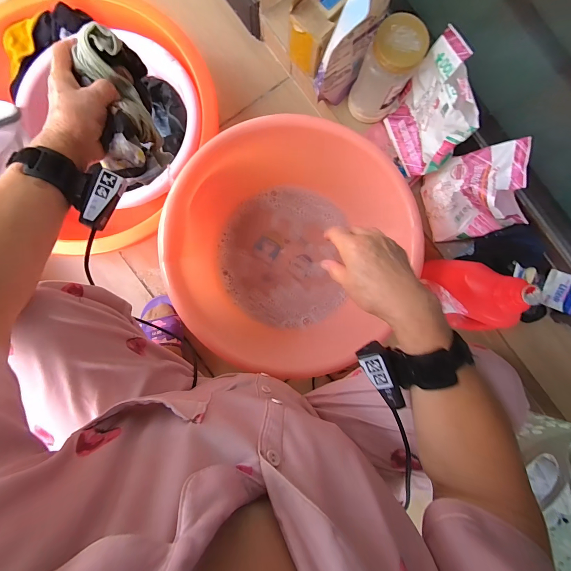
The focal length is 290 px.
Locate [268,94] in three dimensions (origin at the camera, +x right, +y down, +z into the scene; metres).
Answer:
(-0.042, -0.484, 0.745)

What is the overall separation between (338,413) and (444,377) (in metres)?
0.186

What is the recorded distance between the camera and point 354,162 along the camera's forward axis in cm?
59.2

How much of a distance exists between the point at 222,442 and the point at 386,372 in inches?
6.73

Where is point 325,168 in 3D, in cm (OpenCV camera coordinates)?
(8.6, -25.2, 63.3)

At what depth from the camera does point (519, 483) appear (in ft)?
0.884

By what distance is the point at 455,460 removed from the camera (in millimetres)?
281

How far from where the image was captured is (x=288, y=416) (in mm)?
291

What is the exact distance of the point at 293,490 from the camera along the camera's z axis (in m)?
0.211

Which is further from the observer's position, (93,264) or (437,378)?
(93,264)

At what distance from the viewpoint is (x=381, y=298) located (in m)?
0.290

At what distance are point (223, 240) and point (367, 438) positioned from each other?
1.704 feet

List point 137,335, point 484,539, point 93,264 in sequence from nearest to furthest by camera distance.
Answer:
point 484,539
point 137,335
point 93,264

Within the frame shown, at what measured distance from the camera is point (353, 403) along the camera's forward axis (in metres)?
0.420

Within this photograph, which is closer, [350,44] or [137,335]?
[137,335]

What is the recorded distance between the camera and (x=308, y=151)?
616 mm

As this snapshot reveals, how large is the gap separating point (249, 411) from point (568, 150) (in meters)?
0.892

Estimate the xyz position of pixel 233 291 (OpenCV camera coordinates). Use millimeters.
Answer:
(-127, 15, 713)

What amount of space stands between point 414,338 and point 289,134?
0.486 metres

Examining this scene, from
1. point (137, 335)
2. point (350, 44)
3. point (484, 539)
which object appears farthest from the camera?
point (350, 44)

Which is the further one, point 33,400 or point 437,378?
point 33,400

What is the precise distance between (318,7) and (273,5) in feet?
0.506

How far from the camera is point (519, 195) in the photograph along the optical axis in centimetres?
59.9
